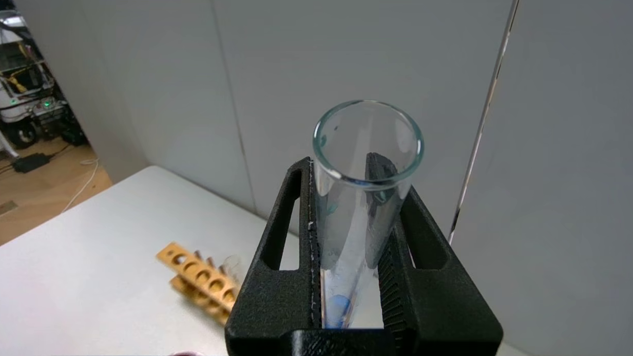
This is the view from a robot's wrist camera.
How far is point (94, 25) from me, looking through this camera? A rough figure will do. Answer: 28 in from the camera.
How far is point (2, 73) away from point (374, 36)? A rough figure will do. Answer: Just about 121 in.
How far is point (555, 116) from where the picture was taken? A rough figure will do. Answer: 12 in, roughly.
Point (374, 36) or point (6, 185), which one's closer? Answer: Pretty sure it's point (374, 36).
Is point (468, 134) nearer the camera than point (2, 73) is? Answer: Yes.
